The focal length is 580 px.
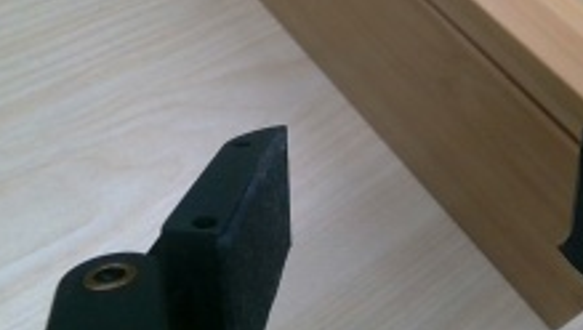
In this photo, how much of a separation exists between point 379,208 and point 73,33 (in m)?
0.14

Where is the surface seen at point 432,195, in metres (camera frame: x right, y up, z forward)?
(0.050, -0.011, 0.200)

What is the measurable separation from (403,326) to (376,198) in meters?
0.04

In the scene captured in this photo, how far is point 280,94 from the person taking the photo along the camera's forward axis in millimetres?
226

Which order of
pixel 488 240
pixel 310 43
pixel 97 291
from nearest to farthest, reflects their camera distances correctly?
pixel 97 291 → pixel 488 240 → pixel 310 43

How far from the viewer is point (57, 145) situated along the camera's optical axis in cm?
21.8

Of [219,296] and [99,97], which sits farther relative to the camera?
[99,97]

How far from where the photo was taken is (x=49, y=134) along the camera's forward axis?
0.723ft

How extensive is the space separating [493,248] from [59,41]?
18.4cm

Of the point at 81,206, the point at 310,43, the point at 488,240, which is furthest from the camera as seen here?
the point at 310,43

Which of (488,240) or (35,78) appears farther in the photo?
(35,78)

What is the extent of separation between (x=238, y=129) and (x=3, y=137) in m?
0.08

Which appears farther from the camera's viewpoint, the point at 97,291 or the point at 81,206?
the point at 81,206

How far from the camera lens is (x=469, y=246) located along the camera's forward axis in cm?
19.1

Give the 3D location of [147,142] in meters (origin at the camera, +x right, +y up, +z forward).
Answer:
(-0.050, 0.008, 0.217)

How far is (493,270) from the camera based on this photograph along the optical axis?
7.32 inches

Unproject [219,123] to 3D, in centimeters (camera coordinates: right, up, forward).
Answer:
(-2.5, 1.5, 22.0)

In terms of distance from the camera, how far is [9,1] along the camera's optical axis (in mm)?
254

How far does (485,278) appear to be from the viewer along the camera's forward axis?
185 millimetres

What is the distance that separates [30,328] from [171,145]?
2.82 inches

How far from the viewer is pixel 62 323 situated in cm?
6.6

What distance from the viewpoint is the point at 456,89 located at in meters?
0.15

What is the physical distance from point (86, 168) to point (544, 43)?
15.7 cm
